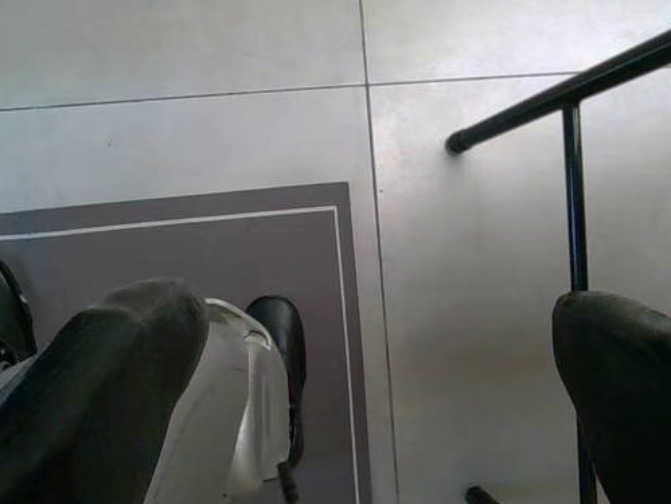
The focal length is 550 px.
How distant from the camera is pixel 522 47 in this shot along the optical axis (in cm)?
63.4

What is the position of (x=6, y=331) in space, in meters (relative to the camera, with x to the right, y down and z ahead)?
(-0.367, 0.088, 0.597)

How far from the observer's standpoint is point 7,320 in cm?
60.2

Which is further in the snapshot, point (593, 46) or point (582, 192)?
point (593, 46)

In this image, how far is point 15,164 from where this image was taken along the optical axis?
2.017 feet

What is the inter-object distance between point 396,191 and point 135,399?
58.4 centimetres

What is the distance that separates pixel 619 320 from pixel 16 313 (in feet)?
2.202

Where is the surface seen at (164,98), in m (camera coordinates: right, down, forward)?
(-0.194, -0.173, 0.619)

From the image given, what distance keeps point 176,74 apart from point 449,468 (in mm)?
561

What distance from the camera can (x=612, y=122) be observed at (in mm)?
648

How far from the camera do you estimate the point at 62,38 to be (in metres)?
0.610

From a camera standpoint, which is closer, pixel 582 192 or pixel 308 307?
pixel 582 192

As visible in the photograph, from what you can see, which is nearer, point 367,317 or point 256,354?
point 256,354

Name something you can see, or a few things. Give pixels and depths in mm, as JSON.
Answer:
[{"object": "grey mat", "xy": [167, 249], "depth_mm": 635}]

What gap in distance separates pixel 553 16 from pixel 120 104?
50.3cm

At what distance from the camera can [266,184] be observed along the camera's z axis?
2.094 feet

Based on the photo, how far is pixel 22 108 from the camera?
612 millimetres

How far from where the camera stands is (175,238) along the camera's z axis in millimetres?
635
